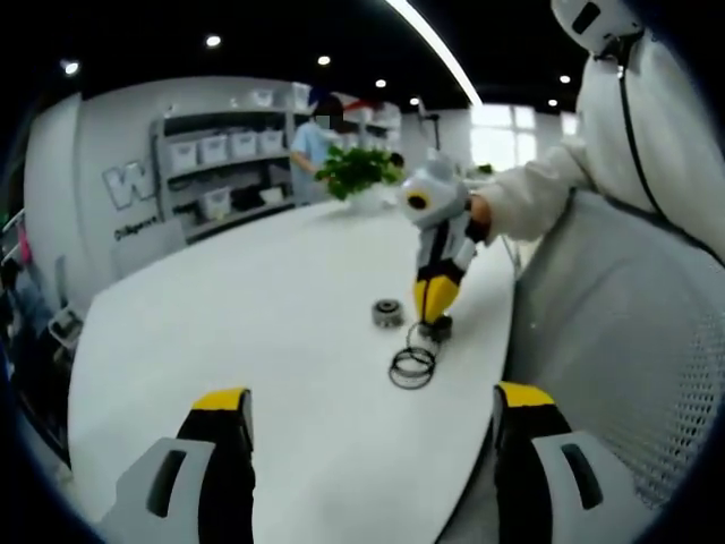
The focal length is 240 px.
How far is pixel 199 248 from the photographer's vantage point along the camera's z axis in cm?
79.7

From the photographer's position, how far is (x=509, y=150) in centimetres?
369.2

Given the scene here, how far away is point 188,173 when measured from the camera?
1.56 meters

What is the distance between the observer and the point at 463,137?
4.09 metres

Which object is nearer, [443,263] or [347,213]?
[443,263]

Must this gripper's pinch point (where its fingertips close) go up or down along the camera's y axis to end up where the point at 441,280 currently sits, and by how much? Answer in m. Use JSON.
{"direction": "up", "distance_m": 0.056}

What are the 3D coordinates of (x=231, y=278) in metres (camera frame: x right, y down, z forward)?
(-0.310, 0.000, 0.485)

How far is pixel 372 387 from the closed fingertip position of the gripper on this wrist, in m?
0.11

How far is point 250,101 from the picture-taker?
1780mm

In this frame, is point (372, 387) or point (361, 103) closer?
point (372, 387)

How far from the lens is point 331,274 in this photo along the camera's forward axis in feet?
1.50

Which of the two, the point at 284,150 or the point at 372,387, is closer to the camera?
the point at 372,387

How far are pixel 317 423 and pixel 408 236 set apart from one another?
549 mm

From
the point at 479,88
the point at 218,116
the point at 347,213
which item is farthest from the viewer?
the point at 479,88

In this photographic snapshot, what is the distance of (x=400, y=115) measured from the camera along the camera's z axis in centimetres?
435.4

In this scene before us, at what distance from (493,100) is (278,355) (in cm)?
559.1

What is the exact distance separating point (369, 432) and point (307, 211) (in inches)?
48.25

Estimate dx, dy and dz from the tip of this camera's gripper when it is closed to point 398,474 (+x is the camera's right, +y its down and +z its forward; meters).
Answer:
(0.018, 0.085, 0.016)

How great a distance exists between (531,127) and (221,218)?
5414 mm

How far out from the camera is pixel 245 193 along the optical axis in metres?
2.32

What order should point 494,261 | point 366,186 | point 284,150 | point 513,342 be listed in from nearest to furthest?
point 513,342 < point 494,261 < point 366,186 < point 284,150

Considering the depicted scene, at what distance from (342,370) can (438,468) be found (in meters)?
0.14

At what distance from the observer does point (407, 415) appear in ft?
0.59

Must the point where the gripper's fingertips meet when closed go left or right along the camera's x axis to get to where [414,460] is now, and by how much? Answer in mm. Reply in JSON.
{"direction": "right", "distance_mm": 31}

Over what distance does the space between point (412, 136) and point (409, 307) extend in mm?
5157

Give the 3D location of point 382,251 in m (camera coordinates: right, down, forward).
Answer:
(0.033, -0.062, 0.555)

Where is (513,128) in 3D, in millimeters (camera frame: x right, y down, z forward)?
(2909, -2983, 3465)
